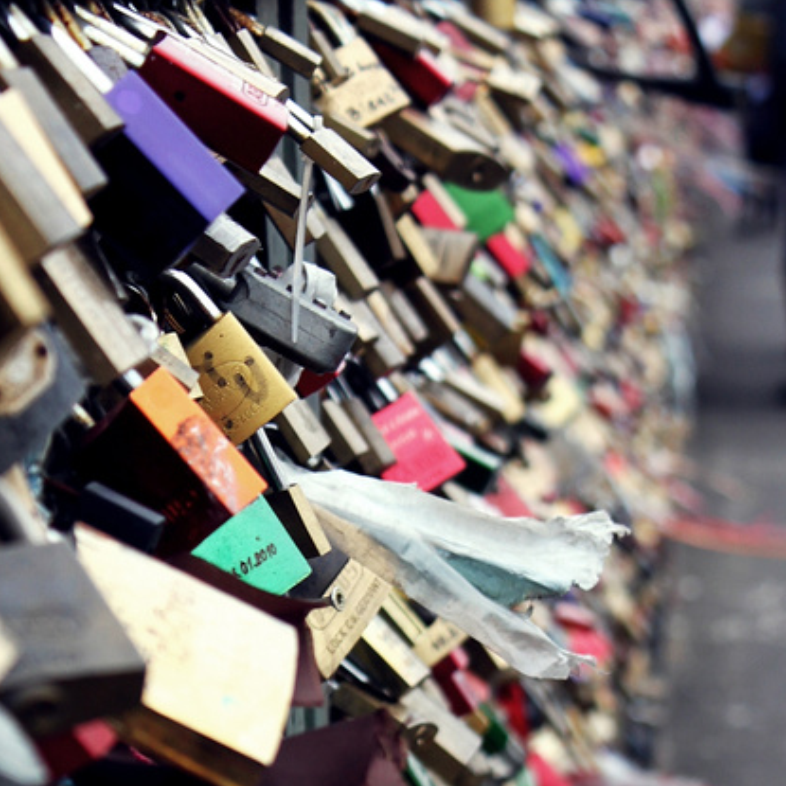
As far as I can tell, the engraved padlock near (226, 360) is 0.68 metres from the camera.
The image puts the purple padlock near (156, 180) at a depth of 0.61 metres.
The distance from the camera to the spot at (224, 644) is 0.55 metres.
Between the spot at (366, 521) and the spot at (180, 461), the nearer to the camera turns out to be the spot at (180, 461).
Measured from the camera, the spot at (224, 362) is 0.68 metres away.
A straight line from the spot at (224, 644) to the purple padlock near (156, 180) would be 0.11 metres long.
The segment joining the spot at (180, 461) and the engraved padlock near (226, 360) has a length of 0.08 metres.
